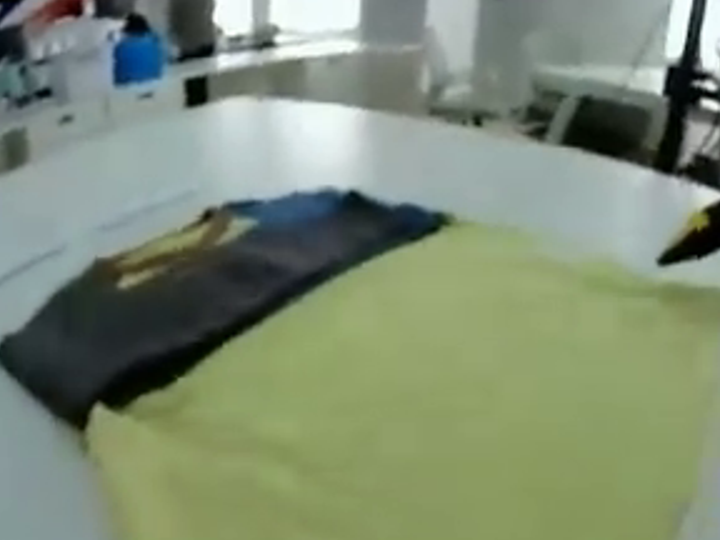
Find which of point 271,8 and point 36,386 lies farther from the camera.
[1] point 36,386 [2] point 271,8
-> [2]
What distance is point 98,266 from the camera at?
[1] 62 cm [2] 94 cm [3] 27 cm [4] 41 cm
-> [4]
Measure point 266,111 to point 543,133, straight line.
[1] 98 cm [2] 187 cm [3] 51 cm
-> [2]
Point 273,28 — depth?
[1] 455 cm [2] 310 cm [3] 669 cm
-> [1]
